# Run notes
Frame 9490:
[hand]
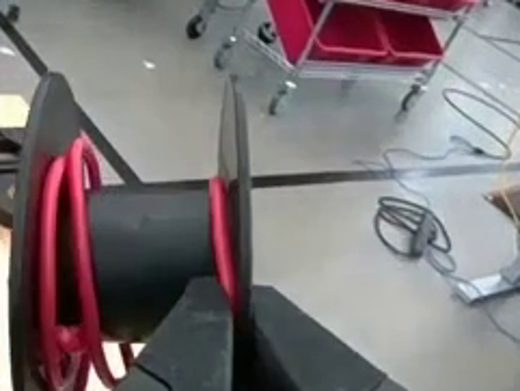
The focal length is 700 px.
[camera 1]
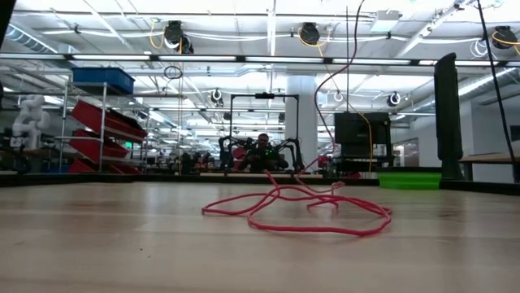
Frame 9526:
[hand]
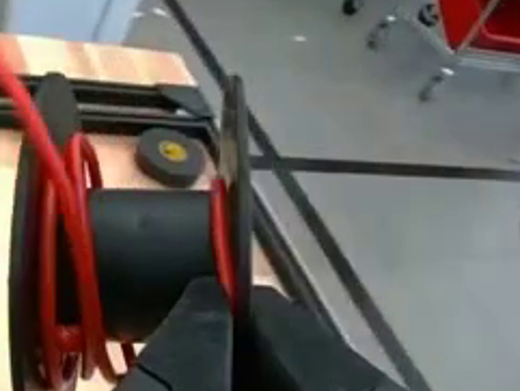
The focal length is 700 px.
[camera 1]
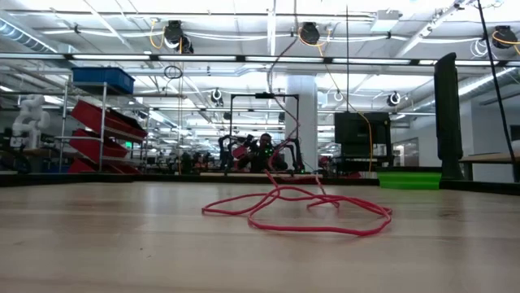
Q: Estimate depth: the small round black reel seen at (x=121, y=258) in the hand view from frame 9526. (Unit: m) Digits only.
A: 0.12
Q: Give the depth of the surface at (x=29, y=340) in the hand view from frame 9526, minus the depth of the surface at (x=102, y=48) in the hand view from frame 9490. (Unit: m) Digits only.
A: -2.99
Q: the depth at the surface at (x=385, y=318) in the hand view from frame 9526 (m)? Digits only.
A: 1.97
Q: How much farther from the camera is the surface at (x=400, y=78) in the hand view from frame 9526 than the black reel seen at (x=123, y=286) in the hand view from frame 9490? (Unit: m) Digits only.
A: 3.16
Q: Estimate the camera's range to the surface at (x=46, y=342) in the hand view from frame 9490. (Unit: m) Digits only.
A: 0.11
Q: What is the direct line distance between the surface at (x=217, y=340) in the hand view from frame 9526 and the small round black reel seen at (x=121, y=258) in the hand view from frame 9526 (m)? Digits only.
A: 0.04
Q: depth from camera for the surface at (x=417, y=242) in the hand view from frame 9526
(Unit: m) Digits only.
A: 2.33
